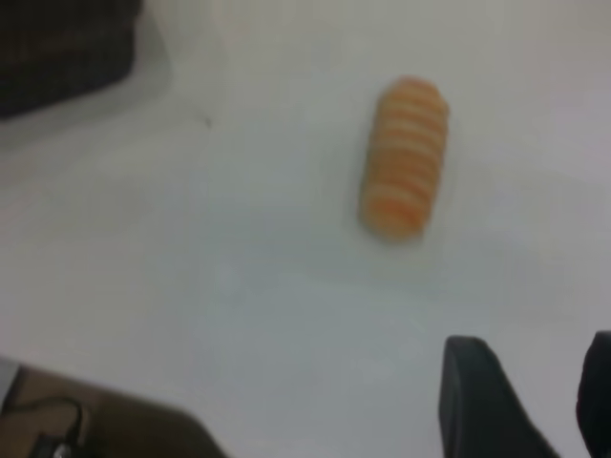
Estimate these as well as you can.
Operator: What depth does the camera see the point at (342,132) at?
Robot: ~52.2 cm
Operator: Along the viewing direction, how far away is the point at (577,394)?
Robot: ~41.9 cm
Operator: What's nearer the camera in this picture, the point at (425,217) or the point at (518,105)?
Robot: the point at (425,217)
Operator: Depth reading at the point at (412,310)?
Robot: ~45.0 cm
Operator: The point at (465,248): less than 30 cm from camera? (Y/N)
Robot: N
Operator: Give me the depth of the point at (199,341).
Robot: ~44.4 cm
